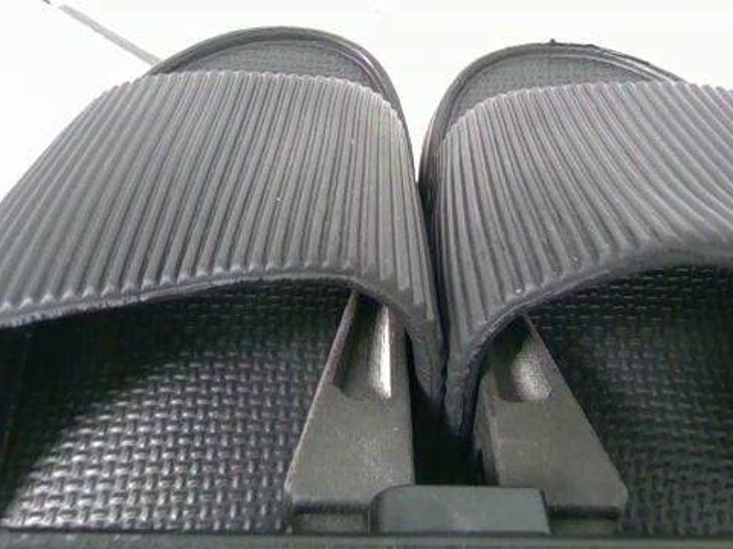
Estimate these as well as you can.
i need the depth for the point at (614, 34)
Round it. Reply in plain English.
Its depth is about 33 centimetres.

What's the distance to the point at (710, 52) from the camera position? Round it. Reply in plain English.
Maybe 31 centimetres.

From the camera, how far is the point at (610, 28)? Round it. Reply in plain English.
The point at (610, 28) sits about 33 centimetres away.

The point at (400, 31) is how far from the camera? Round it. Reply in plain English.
Roughly 36 centimetres from the viewpoint.

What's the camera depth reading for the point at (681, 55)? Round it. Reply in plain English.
It's about 31 centimetres away.

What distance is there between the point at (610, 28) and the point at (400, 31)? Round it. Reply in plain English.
About 15 centimetres, straight-line.

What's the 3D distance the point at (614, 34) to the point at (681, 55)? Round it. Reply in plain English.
They're about 5 centimetres apart.

